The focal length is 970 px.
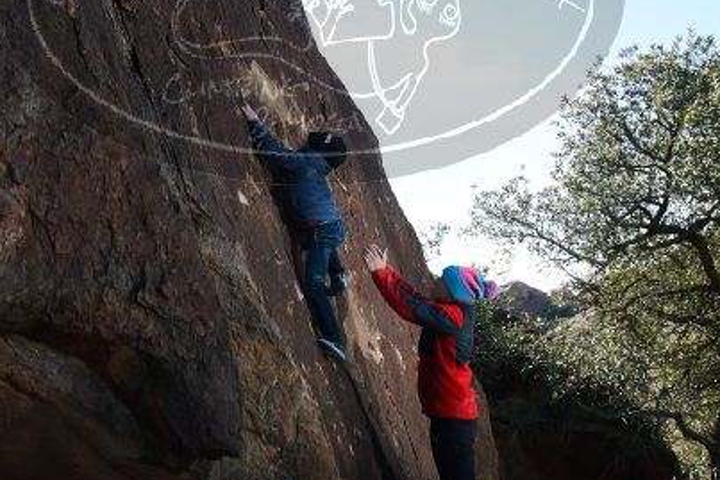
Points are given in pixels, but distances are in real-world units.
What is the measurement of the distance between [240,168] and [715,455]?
10701 millimetres

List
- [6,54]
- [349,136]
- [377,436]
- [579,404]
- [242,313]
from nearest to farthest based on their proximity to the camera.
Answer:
[6,54]
[242,313]
[377,436]
[349,136]
[579,404]

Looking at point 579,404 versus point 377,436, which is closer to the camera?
point 377,436

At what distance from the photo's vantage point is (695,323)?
16360 mm

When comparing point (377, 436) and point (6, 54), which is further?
point (377, 436)

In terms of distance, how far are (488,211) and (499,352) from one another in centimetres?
308

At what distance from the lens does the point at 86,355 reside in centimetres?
529

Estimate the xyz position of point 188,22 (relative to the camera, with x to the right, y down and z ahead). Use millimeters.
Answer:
(-1338, -1698, 7457)

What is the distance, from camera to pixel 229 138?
7.40 meters

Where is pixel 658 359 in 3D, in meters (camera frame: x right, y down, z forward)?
(5.01, 2.00, 16.84)

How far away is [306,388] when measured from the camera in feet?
22.6

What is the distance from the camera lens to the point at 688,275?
55.7 ft

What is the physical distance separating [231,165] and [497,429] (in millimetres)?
9059

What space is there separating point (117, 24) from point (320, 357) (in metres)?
2.91

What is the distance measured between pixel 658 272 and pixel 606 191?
1.96 metres

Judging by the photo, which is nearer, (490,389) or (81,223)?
(81,223)

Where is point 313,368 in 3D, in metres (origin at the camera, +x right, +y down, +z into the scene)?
(-0.34, 0.93, 7.17)

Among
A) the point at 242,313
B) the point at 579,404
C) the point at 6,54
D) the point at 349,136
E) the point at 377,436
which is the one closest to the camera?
the point at 6,54

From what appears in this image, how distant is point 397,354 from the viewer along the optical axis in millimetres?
9628

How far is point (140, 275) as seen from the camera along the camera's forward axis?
212 inches

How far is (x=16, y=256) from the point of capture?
480 cm

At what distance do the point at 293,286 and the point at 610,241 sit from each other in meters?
9.96

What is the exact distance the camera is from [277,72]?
29.9 feet
